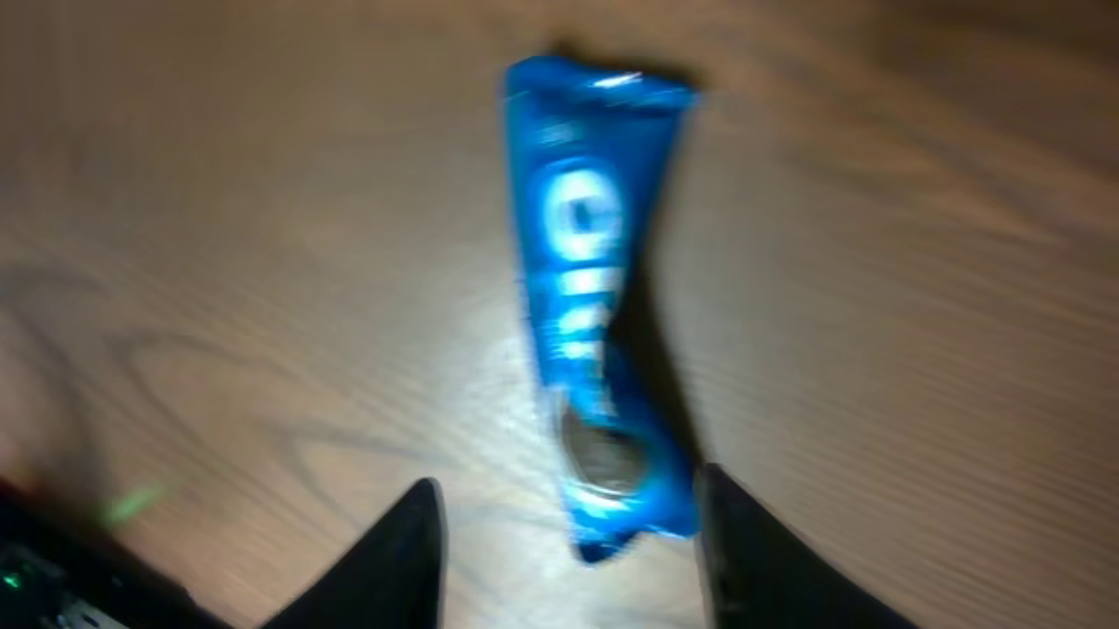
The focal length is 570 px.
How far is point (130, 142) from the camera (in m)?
0.275
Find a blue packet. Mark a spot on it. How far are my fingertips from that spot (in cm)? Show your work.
Where the fingertips would meet: at (553, 520), depth ≈ 9.5 cm
Blue packet: at (591, 119), depth ≈ 18.6 cm
Ahead = object depth − fingertip depth = 18.6 − 9.5 = 9.1 cm
Right of the fingertips ≈ 1.3 cm
Down from the fingertips ≈ -9.8 cm
Straight-line distance = √(ahead² + right² + down²) = √(9.1² + 1.3² + (-9.8)²) = 13.4 cm
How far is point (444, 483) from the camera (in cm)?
27.8
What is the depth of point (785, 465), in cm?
22.5
